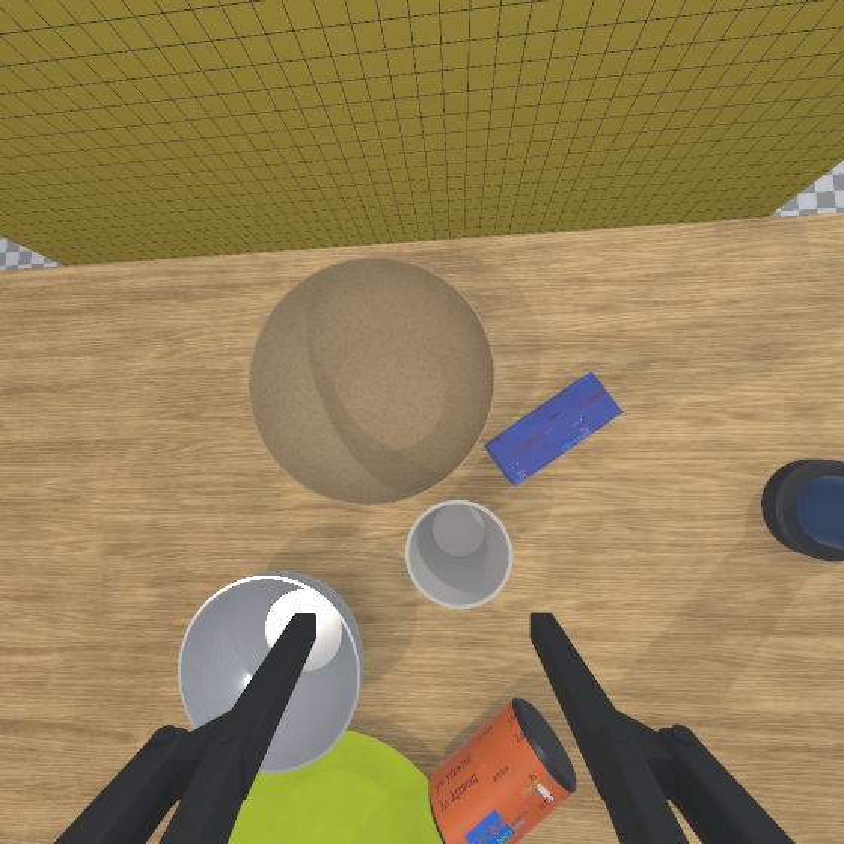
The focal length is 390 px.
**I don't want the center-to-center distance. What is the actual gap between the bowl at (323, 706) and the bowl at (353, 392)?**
77 mm

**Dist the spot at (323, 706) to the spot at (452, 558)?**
180 mm

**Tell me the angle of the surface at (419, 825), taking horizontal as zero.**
18 deg

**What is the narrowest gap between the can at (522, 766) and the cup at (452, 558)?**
118 mm

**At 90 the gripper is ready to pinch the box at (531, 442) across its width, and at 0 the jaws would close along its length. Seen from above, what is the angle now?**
35 deg

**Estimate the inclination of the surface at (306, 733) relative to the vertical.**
20 deg

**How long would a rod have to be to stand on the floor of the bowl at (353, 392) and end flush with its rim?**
89 mm

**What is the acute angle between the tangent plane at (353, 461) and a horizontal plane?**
48 deg

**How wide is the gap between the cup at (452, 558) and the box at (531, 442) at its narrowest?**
34 mm

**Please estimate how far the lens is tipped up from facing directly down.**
6 deg

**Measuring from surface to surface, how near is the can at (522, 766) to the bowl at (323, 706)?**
97 mm

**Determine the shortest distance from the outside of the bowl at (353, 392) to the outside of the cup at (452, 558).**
12 mm

